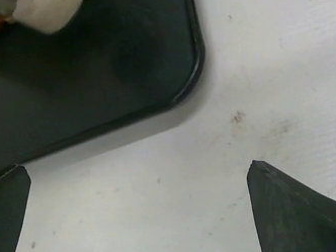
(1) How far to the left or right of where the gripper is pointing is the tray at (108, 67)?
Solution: 1.2 inches left
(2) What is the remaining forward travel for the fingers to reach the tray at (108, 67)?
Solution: about 7.1 inches
